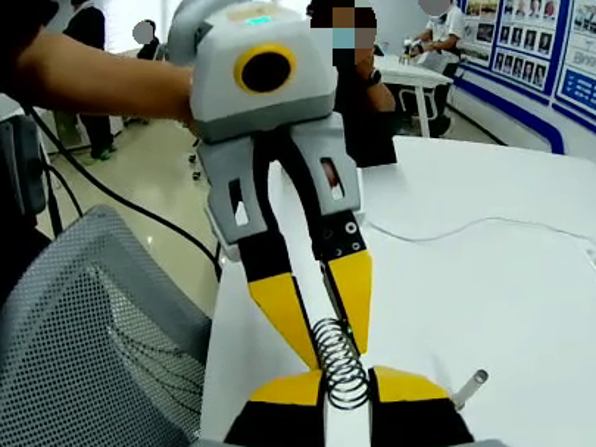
<question>Which is farther from the spot the photo was taken from, point (480, 344) or point (384, 224)?</question>
<answer>The farther one is point (384, 224).</answer>
<question>Which is the closer of the two, point (205, 137) or point (353, 415)?</question>
<answer>Point (205, 137) is closer to the camera.</answer>
<question>How far is point (262, 358) from me, looking through this camera?</question>
<answer>10.7 in, roughly.</answer>
<question>Is point (484, 377) less than 6 in away from where the picture was taken?</question>
<answer>No</answer>
<question>What's the range from the camera to point (451, 391)?</question>
<answer>About 9.0 in from the camera.</answer>
